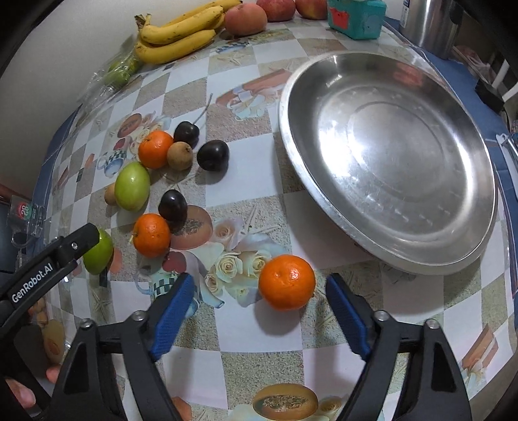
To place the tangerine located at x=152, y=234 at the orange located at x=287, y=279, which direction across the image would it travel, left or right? right
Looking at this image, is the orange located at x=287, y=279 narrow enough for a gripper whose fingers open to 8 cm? Yes
